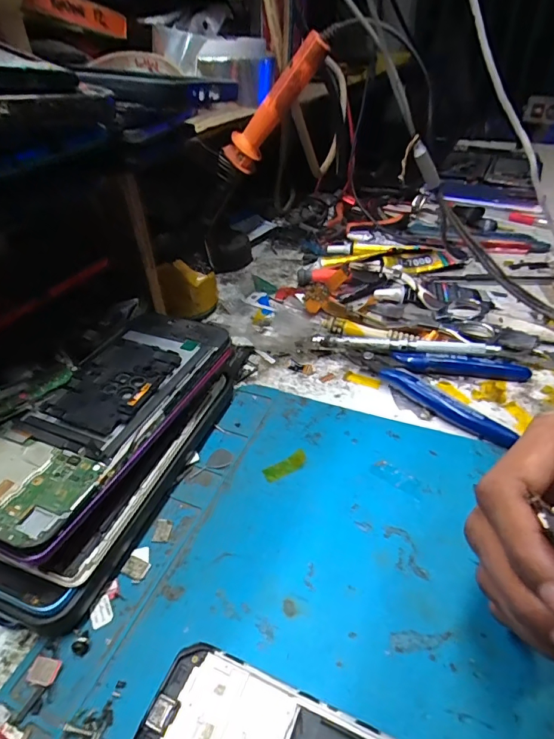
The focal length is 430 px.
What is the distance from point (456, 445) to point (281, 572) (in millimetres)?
129

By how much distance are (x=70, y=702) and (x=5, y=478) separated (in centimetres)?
9.3

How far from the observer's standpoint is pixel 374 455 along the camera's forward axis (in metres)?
0.256

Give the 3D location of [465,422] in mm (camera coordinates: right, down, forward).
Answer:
(115, 33, 262)

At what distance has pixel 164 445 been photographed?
0.764 ft

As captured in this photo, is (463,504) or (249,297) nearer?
(463,504)

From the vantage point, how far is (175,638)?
0.600ft

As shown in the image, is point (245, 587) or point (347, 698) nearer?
point (347, 698)

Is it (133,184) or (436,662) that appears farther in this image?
(133,184)

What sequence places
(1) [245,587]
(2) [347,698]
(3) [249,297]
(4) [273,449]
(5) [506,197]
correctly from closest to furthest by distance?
(2) [347,698] < (1) [245,587] < (4) [273,449] < (3) [249,297] < (5) [506,197]

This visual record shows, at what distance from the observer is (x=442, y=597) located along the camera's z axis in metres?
0.191

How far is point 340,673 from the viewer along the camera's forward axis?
17.0 centimetres

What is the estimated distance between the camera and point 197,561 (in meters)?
0.209

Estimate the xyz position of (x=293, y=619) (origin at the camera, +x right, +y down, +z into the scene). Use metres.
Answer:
(0.007, 0.109, 0.187)

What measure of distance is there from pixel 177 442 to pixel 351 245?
310 mm

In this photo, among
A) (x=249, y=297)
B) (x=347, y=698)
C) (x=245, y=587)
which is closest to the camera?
(x=347, y=698)

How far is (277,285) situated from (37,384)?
0.259m

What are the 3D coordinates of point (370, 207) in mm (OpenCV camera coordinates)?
(112, -195, 517)

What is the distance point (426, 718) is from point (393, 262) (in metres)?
0.363

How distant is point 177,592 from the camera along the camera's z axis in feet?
0.649

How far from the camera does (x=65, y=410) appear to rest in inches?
8.42

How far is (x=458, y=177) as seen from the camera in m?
0.643

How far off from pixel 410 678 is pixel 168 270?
0.982 feet
